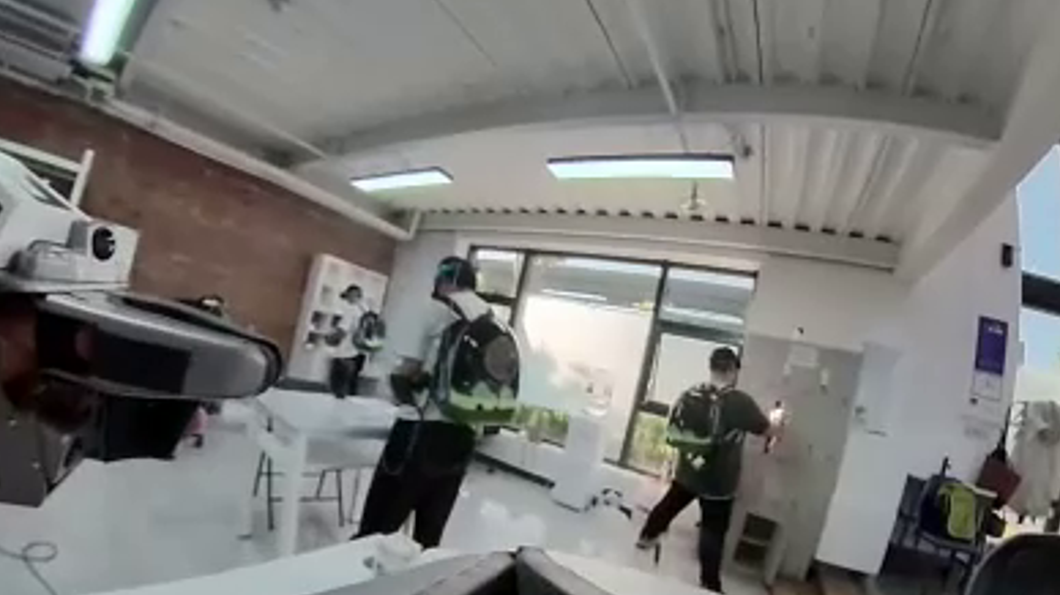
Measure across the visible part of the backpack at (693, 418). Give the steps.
True size ≈ 45.4 cm
Edge pixels: (693, 386), (693, 454)
Size in the image = 454 − 386 = 68 px
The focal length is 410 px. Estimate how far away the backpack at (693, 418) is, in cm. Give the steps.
Distance from the camera = focal length × true size ÷ size in the image = 410 × 45.4 ÷ 68 = 273.7 cm
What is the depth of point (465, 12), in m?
1.780
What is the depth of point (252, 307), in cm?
406.9
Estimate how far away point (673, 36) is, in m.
1.640
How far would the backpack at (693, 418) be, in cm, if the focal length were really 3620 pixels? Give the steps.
Distance from the camera = focal length × true size ÷ size in the image = 3620 × 45.4 ÷ 68 = 2416.9 cm
